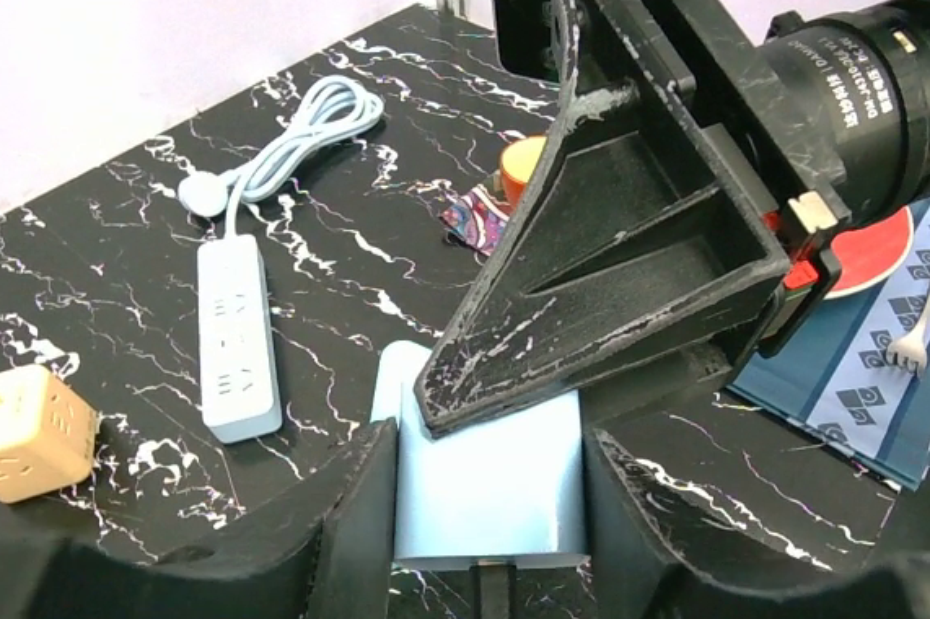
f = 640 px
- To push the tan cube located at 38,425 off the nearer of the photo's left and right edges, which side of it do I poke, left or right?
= right
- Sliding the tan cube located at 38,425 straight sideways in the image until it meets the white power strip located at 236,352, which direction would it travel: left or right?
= right
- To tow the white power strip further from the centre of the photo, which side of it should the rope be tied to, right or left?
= left
